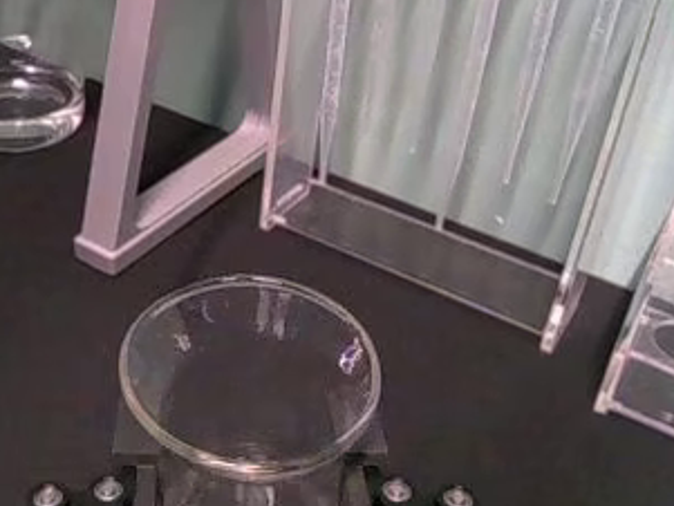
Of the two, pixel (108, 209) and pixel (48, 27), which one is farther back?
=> pixel (48, 27)
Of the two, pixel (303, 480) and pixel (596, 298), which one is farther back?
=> pixel (596, 298)
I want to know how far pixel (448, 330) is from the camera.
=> roughly 414 millimeters
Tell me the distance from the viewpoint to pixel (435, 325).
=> roughly 414 millimeters
